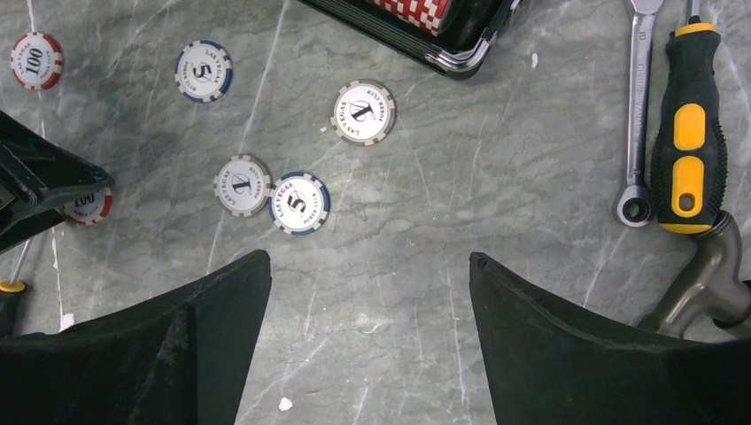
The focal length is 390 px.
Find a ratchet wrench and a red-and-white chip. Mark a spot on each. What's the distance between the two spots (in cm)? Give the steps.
Ratchet wrench: at (632, 207), depth ≈ 21.0 cm
Red-and-white chip: at (37, 52), depth ≈ 27.1 cm
Difference in the image plane ≈ 39.9 cm
Depth difference = 27.1 − 21.0 = 6.1 cm
Distance = √(difference in the image plane² + depth difference²) = √(39.9² + 6.1²) = 40.4 cm
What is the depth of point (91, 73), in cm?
26.6
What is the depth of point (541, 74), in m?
0.22
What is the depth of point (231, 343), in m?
0.11
